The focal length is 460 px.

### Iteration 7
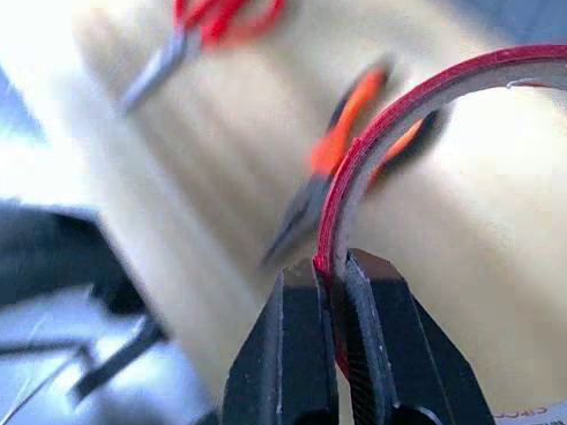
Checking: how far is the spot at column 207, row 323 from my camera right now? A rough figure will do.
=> about 267 millimeters

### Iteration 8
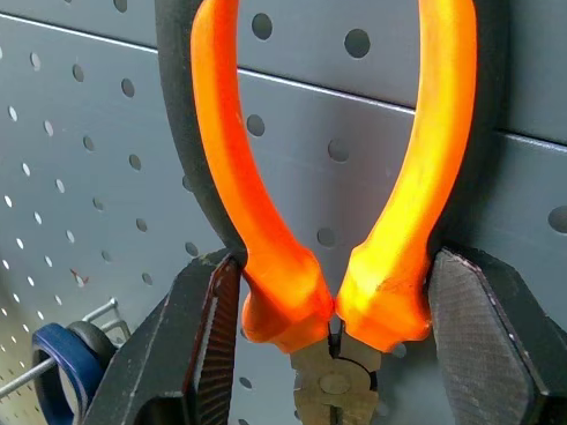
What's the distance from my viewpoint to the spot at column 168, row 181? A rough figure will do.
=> about 139 millimeters

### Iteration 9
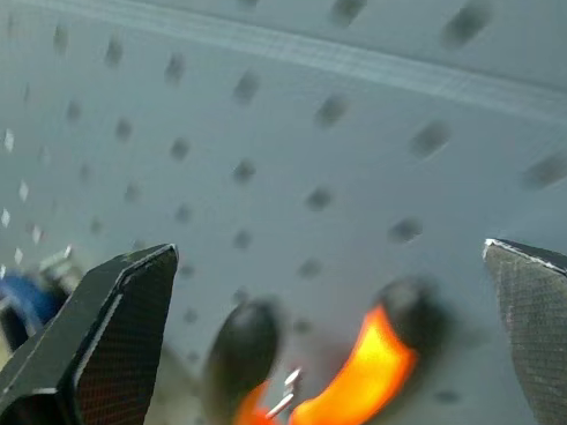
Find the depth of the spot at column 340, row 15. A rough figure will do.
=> about 103 millimeters

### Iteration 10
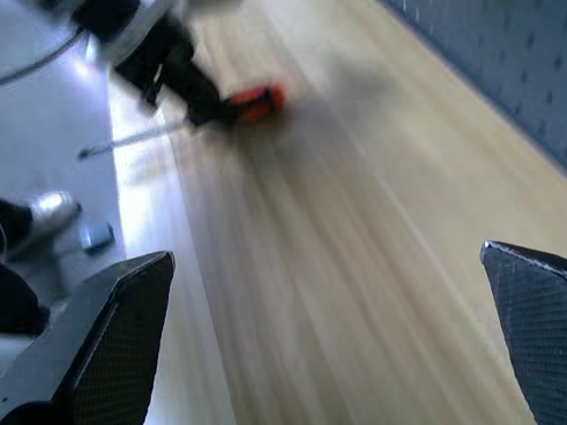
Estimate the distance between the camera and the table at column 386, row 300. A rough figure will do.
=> about 256 millimeters
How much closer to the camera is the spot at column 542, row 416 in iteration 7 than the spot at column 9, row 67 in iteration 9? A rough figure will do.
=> 68 millimeters
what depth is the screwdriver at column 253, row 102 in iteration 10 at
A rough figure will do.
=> about 381 millimeters
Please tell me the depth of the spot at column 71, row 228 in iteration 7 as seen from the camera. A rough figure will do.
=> about 432 millimeters
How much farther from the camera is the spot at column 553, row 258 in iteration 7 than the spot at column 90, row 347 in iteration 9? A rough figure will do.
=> 186 millimeters
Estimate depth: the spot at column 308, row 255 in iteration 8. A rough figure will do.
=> about 97 millimeters
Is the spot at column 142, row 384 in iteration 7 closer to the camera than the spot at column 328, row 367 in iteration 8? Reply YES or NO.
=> NO
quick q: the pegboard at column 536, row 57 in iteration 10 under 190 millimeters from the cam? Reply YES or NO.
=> NO
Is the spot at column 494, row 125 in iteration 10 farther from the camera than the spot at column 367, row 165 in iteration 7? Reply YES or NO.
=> YES
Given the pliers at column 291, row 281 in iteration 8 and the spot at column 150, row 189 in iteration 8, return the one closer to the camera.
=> the pliers at column 291, row 281 in iteration 8
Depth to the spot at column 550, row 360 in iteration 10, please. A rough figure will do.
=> about 76 millimeters
